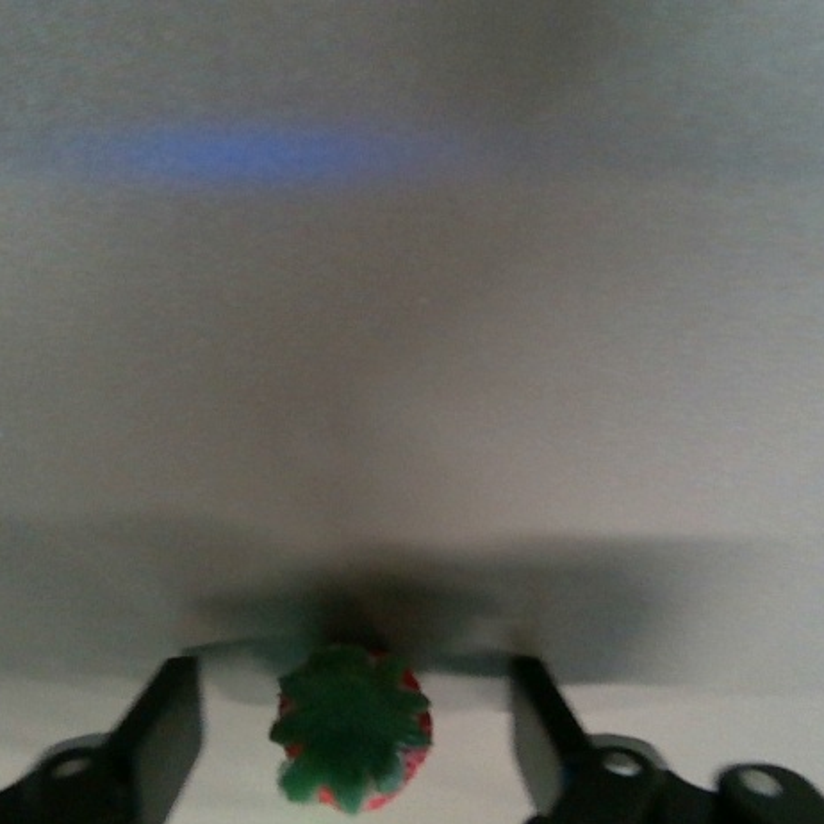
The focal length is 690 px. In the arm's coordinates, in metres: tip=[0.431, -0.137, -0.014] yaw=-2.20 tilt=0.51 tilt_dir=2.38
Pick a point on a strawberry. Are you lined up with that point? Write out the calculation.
Strawberry: at (352, 726)
Spot straight below the gripper: (356, 682)
Offset right in the picture ≈ 0.003 m
Offset up in the picture ≈ 0.023 m (measured parallel to the ground, though from here the point appears below the landing spot)
Picture right, in the arm's axes = (cos(yaw), sin(yaw)) = (cos(-2.20), sin(-2.20)) = (-0.589, -0.808)
Picture up, in the arm's axes = (-sin(yaw), cos(yaw)) = (0.808, -0.589)
Move = offset right · picture right + offset up · picture up = 0.003 · (-0.589, -0.808) + 0.023 · (0.808, -0.589) = (0.017, -0.016) m
Target = tip + move = (0.431, -0.137) + (0.017, -0.016) = (0.448, -0.153) m
Distance to move = √(0.017² + (-0.016)²) = 0.023 m
Lined up (within 0.02 m)? 0.023 ≥ 0.02, so no
